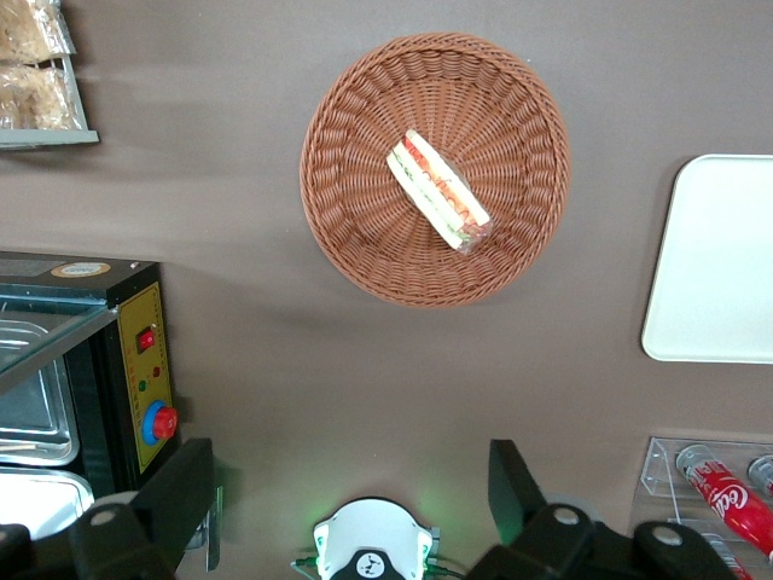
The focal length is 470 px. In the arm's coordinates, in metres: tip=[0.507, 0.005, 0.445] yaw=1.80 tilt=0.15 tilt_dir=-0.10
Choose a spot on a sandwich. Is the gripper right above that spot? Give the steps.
Sandwich: at (437, 191)
Going straight down, the gripper lands at: (394, 231)
Error right in the image ~ 0.047 m
Error up in the image ~ 0.056 m
Image right, in the arm's axes = (cos(yaw), sin(yaw)) = (cos(1.80), sin(1.80)) = (-0.227, 0.974)
Image up, in the arm's axes = (-sin(yaw), cos(yaw)) = (-0.974, -0.227)
Move = error right * image right + error up * image up = 0.047 * (-0.227, 0.974) + 0.056 * (-0.974, -0.227) = (-0.065, 0.033) m
Target = tip + move = (0.507, 0.005) + (-0.065, 0.033) = (0.442, 0.038) m
Distance to move = sqrt((-0.065)**2 + 0.033**2) = 0.073 m
Lined up (within 0.02 m)? 0.073 >= 0.02, so no
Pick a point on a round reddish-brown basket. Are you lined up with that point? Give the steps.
Round reddish-brown basket: at (349, 230)
Going straight down, the gripper lands at: (394, 231)
Error right in the image ~ -0.055 m
Error up in the image ~ 0.003 m
Image right, in the arm's axes = (cos(yaw), sin(yaw)) = (cos(1.80), sin(1.80)) = (-0.227, 0.974)
Image up, in the arm's axes = (-sin(yaw), cos(yaw)) = (-0.974, -0.227)
Move = error right * image right + error up * image up = -0.055 * (-0.227, 0.974) + 0.003 * (-0.974, -0.227) = (0.010, -0.054) m
Target = tip + move = (0.507, 0.005) + (0.010, -0.054) = (0.517, -0.049) m
Distance to move = sqrt(0.010**2 + (-0.054)**2) = 0.055 m
Lined up (within 0.02 m)? 0.055 >= 0.02, so no
